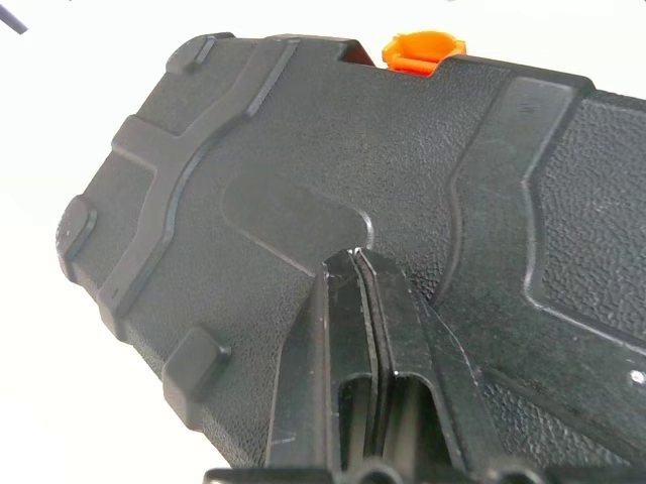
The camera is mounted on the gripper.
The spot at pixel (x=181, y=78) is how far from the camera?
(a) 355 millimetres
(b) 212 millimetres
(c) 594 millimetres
b
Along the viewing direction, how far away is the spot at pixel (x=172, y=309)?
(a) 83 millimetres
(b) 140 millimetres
b
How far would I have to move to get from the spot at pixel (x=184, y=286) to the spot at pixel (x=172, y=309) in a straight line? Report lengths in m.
0.009 metres.
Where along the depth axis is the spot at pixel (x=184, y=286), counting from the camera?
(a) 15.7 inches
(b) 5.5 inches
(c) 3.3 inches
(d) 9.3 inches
b
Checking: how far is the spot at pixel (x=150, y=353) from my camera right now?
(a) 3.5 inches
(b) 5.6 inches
b
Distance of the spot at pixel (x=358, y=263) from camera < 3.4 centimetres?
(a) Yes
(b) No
b
